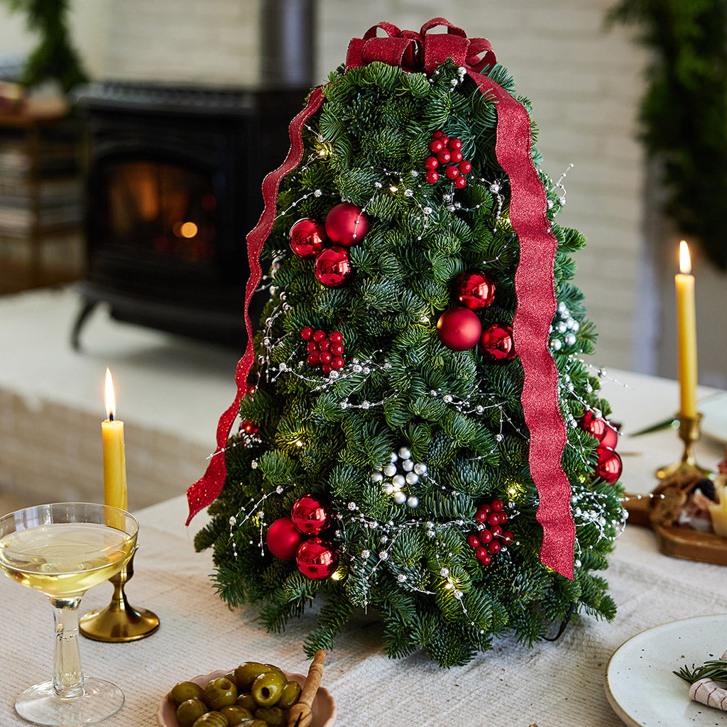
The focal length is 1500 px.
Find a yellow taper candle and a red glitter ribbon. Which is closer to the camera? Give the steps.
Yellow taper candle: pixel (686, 334), depth: about 158.5 cm
Red glitter ribbon: pixel (527, 270), depth: about 127.9 cm
Depths: 127.9 < 158.5
Closer to the camera: red glitter ribbon
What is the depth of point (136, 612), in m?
1.365
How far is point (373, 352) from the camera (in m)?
1.311
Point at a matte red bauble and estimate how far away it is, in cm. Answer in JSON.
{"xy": [458, 329], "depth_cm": 128.2}
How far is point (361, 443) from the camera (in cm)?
130.2
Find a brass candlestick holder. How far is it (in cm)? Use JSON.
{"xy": [119, 615], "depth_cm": 135.5}
